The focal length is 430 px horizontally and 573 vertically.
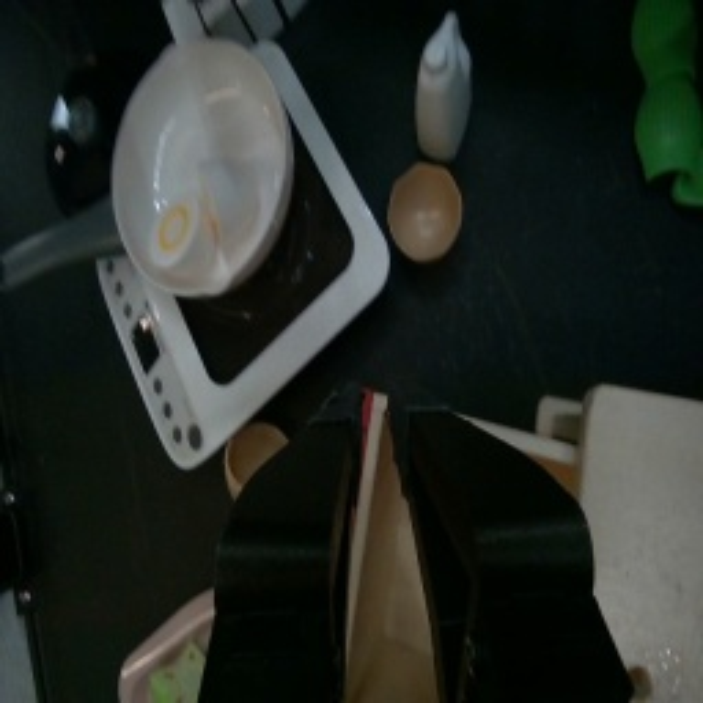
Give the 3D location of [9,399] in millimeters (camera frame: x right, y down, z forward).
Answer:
(-281, 30, 348)

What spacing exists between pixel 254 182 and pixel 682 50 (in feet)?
0.82

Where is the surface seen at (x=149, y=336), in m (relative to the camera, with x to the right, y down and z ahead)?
(-0.140, -0.007, 0.295)

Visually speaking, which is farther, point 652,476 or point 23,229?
point 23,229

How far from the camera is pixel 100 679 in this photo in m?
0.30

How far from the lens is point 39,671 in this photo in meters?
0.32

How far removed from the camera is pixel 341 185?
0.861 ft

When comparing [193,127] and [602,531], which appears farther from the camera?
[193,127]

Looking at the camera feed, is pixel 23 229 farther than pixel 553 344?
Yes

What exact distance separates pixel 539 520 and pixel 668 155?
0.24 meters

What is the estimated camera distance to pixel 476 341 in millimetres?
265

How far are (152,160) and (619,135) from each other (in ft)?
0.93

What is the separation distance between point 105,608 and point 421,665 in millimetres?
226

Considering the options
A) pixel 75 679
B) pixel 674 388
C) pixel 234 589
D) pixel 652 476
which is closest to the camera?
pixel 234 589

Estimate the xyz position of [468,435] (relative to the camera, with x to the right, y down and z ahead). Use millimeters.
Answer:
(26, 15, 100)

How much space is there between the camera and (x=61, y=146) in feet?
1.07

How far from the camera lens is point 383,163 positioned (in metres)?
0.29

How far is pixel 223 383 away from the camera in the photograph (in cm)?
27.2

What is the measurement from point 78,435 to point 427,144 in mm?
301

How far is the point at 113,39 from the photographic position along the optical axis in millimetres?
361

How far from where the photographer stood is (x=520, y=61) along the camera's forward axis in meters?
0.28

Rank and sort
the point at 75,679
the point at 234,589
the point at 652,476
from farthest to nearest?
the point at 75,679, the point at 652,476, the point at 234,589

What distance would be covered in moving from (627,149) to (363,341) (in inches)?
7.12
